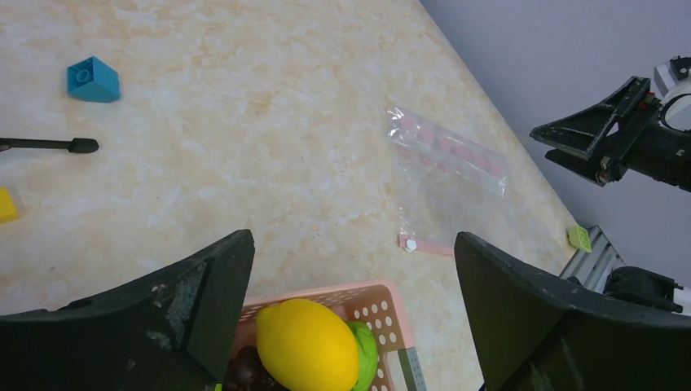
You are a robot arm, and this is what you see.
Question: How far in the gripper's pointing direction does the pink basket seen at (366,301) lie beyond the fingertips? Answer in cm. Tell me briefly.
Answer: Looks like 7cm.

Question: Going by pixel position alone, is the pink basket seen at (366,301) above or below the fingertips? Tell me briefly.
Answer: In the 2D image, the pink basket seen at (366,301) is below the fingertips.

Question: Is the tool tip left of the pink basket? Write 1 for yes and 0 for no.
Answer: 1

